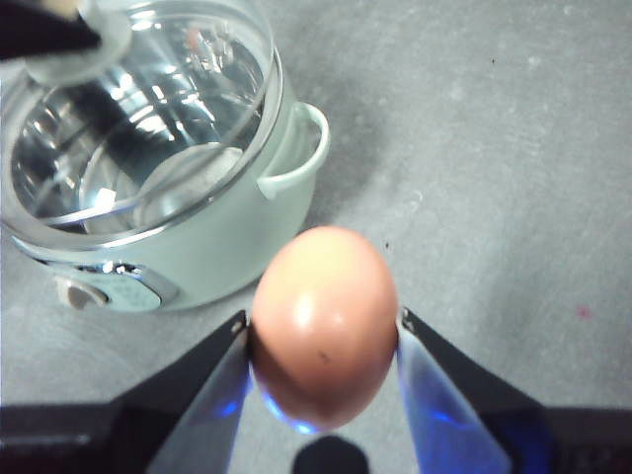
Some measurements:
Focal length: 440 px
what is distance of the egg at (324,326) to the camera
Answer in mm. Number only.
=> 107
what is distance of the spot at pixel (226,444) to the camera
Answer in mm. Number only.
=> 105
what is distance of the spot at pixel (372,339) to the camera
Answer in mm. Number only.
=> 110
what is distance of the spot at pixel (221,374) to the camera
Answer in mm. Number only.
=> 99
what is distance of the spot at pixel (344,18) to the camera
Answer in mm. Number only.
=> 543
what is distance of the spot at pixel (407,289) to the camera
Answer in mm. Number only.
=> 373
